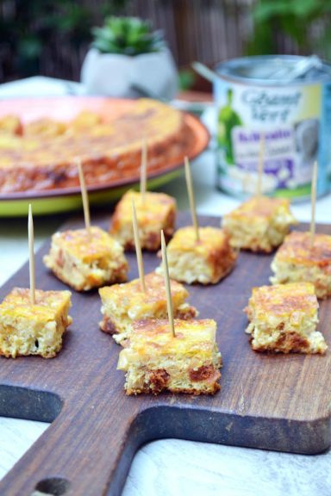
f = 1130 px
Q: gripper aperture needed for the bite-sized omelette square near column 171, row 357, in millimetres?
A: 31 millimetres
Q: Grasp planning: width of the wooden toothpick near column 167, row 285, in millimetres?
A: 2 millimetres
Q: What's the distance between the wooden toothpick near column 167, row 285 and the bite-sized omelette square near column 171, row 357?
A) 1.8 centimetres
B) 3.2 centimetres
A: B) 3.2 centimetres
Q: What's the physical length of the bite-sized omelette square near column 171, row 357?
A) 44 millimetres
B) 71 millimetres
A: A) 44 millimetres
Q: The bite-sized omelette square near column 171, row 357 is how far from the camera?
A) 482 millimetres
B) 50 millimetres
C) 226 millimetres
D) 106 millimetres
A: A) 482 millimetres
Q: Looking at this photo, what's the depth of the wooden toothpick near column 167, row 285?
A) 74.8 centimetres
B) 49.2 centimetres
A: B) 49.2 centimetres
